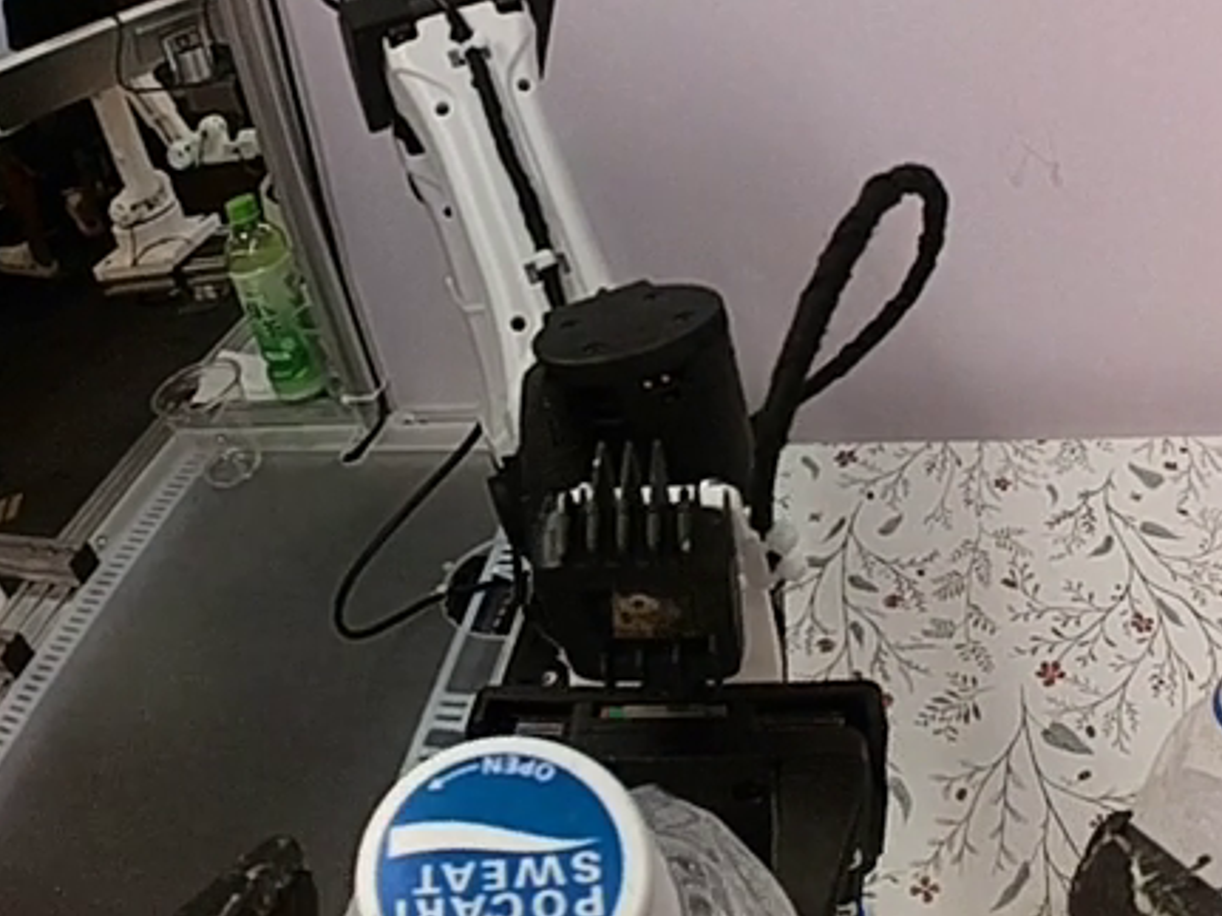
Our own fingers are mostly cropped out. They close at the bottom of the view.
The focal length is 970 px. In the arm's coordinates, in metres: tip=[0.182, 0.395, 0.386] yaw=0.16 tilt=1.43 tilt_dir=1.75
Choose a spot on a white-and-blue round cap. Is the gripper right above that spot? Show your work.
White-and-blue round cap: at (523, 894)
Where the gripper would land: (694, 889)
Gap right in the picture ≈ -0.014 m
Gap up in the picture ≈ -0.009 m
Picture right, in the arm's axes = (cos(yaw), sin(yaw)) = (cos(0.16), sin(0.16)) = (0.987, 0.159)
Picture up, in the arm's axes = (-sin(yaw), cos(yaw)) = (-0.159, 0.987)
Move = gap right × picture right + gap up × picture up = -0.014 × (0.987, 0.159) + (-0.009) × (-0.159, 0.987) = (-0.012, -0.011) m
Target = tip + move = (0.182, 0.395) + (-0.012, -0.011) = (0.170, 0.384) m
Distance to move = √((-0.012)² + (-0.011)²) = 0.016 m
Lined up (within 0.02 m)? 0.016 < 0.02, so yes
